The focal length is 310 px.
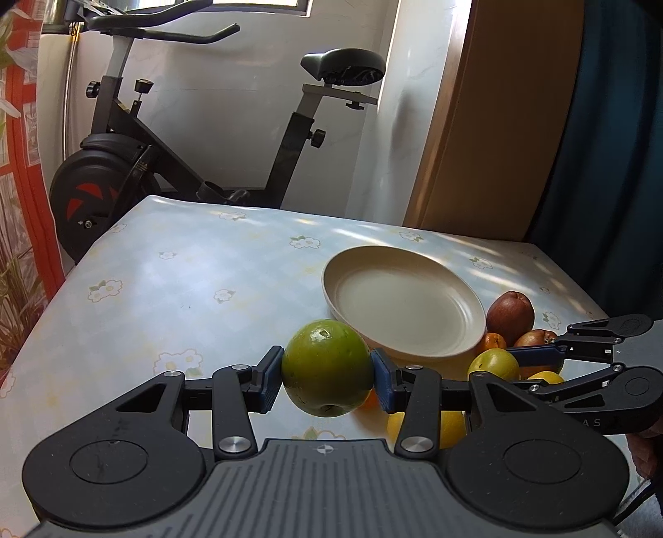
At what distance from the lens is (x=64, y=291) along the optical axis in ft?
0.893

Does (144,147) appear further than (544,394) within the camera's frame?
Yes

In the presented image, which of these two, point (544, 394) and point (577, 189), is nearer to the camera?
point (544, 394)

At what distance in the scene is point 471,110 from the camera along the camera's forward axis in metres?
0.474

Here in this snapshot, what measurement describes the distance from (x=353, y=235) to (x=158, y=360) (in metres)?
0.355

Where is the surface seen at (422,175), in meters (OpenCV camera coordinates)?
(0.195, -0.214, 0.591)

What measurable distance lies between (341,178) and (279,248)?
81.3cm

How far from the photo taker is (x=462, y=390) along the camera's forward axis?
9.3 centimetres

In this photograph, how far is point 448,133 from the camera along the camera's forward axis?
50.5 centimetres

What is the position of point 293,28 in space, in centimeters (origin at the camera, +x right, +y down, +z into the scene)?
(-11.1, -84.9, 78.7)

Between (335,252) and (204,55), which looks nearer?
(335,252)

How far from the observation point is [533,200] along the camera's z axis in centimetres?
60.7

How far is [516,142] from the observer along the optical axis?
51.6cm

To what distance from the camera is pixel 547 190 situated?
0.595 m

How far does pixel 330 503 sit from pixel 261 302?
29.3cm

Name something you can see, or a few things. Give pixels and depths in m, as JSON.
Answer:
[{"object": "cream plate", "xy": [404, 300], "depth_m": 0.368}, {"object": "wooden door", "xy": [489, 124], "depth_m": 0.492}, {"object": "table", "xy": [166, 290], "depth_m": 0.314}, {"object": "exercise bike", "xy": [137, 157], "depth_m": 0.707}, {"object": "green apple", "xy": [326, 366], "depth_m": 0.124}]

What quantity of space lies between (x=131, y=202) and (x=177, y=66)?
528mm

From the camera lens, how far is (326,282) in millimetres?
336
